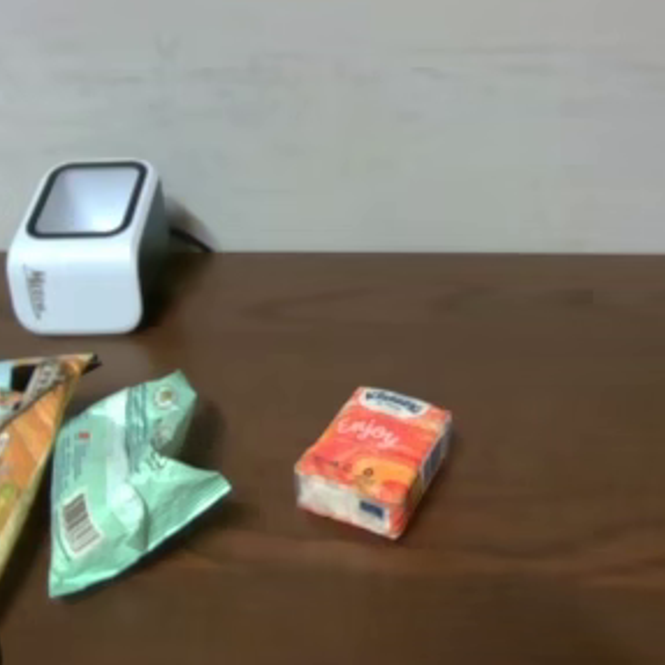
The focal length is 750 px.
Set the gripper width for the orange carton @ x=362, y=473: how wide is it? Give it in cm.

5.5 centimeters

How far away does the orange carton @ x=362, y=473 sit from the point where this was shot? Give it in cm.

33.0 centimeters

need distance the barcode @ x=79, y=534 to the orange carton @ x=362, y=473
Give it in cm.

12.1 centimeters

